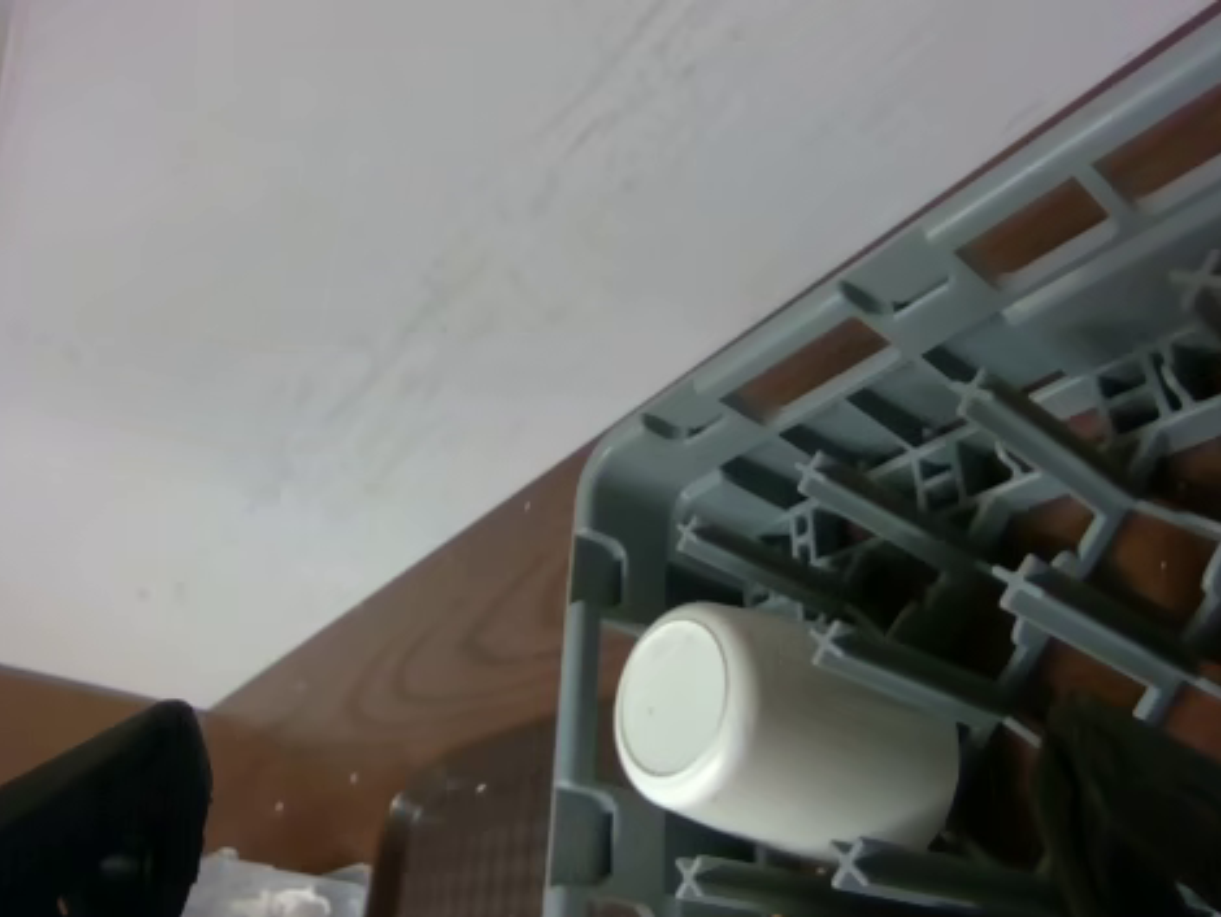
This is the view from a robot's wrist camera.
teleop here, will the cup at (783,741) fit between the pads at 30 mm open? No
Looking at this picture, how long is the cup at (783,741)? [millimetres] 103
Depth reading at the cup at (783,741)? [millimetres] 218
